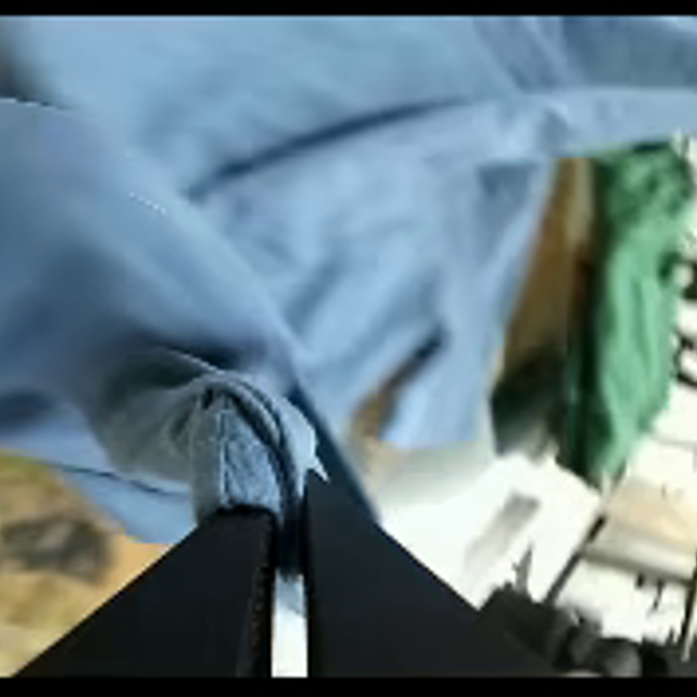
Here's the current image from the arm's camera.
How far does the point at x=45, y=498 lie from the point of view of this shot?
a) 0.126m
b) 0.351m
c) 0.177m
d) 0.249m
b) 0.351m
The point at x=5, y=588 and the point at x=494, y=584: which of them is farther from the lens?
a) the point at x=494, y=584
b) the point at x=5, y=588
a) the point at x=494, y=584
Please report the distance between the lens and the point at x=9, y=604.
a) 0.173m
b) 0.349m
c) 0.043m
d) 0.086m
b) 0.349m
